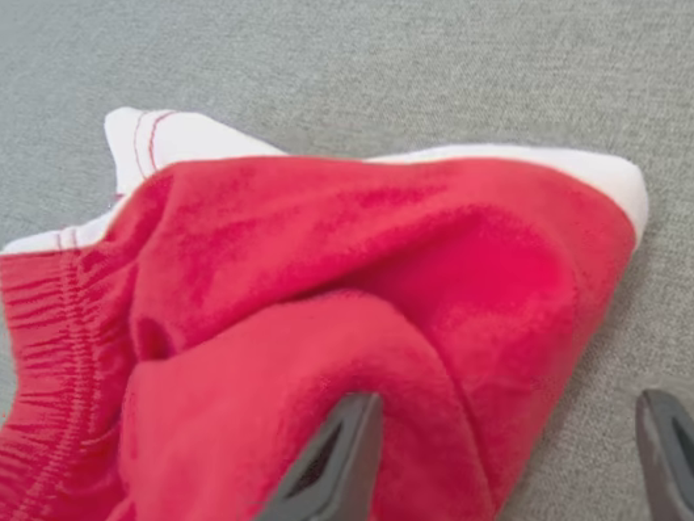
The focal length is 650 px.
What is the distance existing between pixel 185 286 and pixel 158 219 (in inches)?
0.68

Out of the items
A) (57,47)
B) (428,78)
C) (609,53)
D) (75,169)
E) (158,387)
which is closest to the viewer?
(158,387)

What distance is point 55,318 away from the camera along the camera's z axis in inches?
5.90

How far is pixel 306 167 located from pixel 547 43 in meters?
0.082

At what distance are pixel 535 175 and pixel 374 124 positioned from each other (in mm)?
80

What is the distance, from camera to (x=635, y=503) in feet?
0.341

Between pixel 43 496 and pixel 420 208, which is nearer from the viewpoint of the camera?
pixel 420 208

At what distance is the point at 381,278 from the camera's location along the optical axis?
0.118 m

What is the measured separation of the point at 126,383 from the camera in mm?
142

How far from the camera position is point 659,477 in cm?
7.9

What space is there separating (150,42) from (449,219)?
204 mm

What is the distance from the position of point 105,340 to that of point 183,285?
0.085 ft

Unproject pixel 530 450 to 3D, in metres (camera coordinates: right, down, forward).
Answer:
(0.035, 0.037, 0.120)

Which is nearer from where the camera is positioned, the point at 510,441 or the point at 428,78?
the point at 510,441

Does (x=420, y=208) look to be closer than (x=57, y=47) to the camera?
Yes

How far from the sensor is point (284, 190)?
0.416ft

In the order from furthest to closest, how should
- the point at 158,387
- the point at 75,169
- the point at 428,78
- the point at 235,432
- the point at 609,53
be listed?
the point at 75,169 → the point at 428,78 → the point at 609,53 → the point at 158,387 → the point at 235,432

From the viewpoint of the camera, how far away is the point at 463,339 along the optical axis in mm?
112

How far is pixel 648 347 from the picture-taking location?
11.5cm

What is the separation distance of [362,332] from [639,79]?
0.314ft

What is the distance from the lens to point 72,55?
1.031 feet

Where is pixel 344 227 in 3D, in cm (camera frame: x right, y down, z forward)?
(0.0, -0.6, 11.8)

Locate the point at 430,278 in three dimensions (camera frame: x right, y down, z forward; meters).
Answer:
(0.015, 0.003, 0.115)
